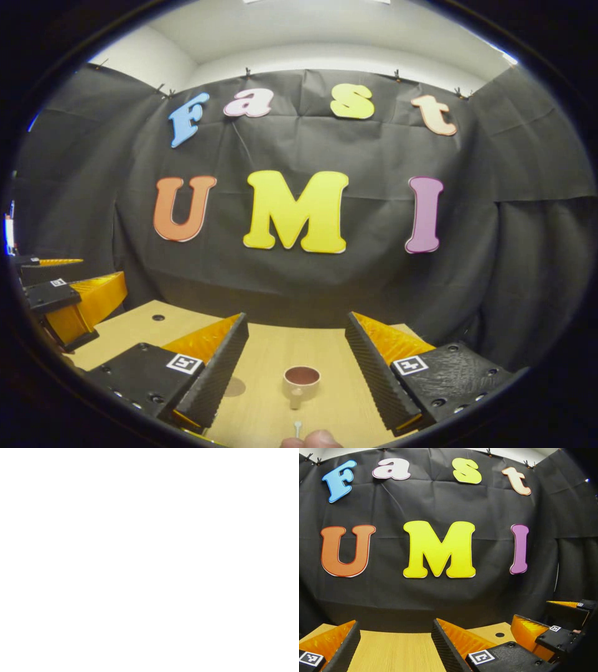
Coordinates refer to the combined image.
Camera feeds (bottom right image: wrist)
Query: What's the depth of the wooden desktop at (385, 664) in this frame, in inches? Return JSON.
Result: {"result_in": 14.4}
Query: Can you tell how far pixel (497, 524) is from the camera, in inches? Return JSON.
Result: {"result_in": 30.6}
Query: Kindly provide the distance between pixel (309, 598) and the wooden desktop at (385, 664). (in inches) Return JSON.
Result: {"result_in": 21.8}
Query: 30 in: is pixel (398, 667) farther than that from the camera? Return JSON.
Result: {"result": false}
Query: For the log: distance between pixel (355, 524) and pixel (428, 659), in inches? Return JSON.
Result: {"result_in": 30.7}
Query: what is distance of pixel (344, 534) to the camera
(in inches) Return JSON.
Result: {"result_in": 22.5}
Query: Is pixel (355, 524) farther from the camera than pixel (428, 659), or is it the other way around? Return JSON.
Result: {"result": "pixel (355, 524)"}
